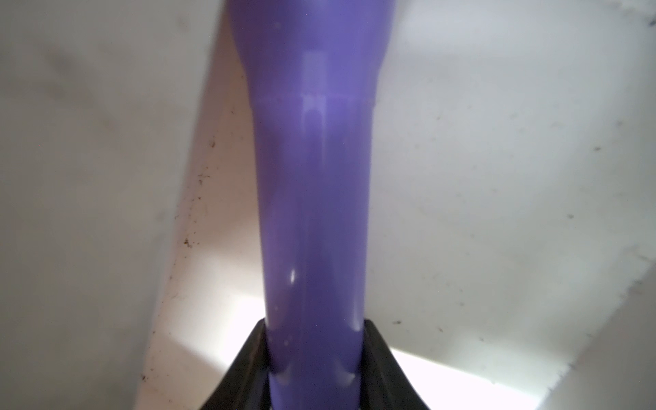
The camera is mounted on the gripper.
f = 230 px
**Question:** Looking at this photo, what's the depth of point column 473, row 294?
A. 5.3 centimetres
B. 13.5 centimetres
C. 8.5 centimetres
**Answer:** C

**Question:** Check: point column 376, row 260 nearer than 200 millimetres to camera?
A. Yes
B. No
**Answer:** A

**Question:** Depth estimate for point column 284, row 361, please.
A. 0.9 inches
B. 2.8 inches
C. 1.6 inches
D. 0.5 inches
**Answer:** B

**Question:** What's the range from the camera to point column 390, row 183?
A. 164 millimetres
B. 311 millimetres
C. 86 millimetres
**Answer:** C

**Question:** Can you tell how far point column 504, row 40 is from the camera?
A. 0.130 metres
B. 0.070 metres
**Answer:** B

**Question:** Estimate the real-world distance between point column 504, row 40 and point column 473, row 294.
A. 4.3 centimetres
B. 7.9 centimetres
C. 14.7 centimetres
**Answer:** B

